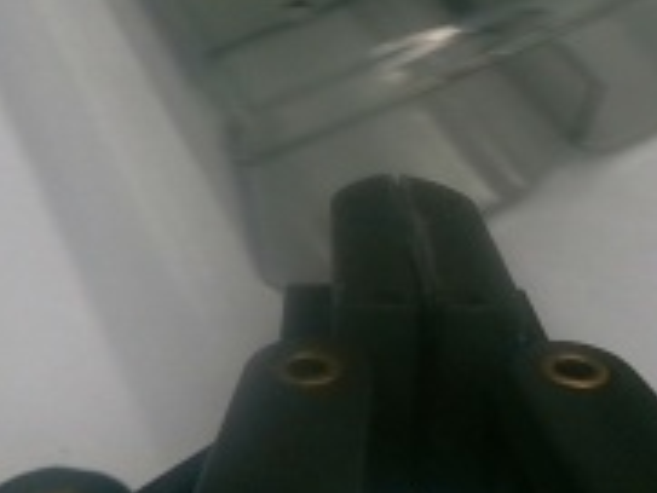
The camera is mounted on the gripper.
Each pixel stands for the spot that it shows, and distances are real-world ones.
Estimate the distance that separates the point at [172, 106] and the point at [520, 451]. Tell me briefly.
=> About 11.1cm, straight-line.
Between the point at [637, 400] and the point at [128, 328], which is at greater depth? Tell me briefly.
=> The point at [128, 328] is farther.
How far away from the viewer does the point at [353, 266] sit? Tell me briefly.
=> I'd estimate 8.7cm.
